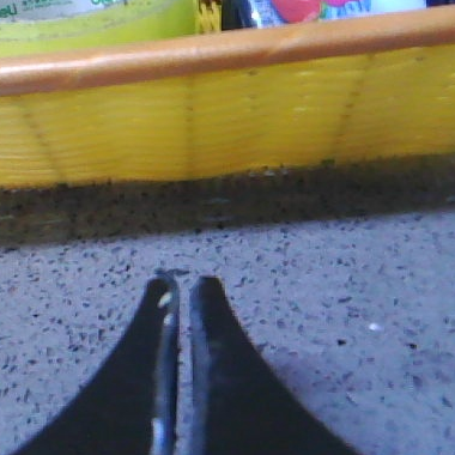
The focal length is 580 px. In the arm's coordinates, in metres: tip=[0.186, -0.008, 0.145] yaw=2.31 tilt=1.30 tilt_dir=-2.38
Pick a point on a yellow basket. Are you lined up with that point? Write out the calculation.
Yellow basket: pixel (443, 79)
Going straight down, the gripper lands at: (202, 450)
Gap right in the image ≈ 0.072 m
Gap up in the image ≈ 0.059 m
Image right, in the arm's axes = (cos(yaw), sin(yaw)) = (cos(2.31), sin(2.31)) = (-0.674, 0.739)
Image up, in the arm's axes = (-sin(yaw), cos(yaw)) = (-0.739, -0.674)
Move = gap right × image right + gap up × image up = 0.072 × (-0.674, 0.739) + 0.059 × (-0.739, -0.674) = (-0.092, 0.013) m
New position = tip + move = (0.186, -0.008) + (-0.092, 0.013) = (0.094, 0.005) m
Distance to move = √((-0.092)² + 0.013²) = 0.093 m
Lined up (within 0.02 m)? 0.093 ≥ 0.02, so no
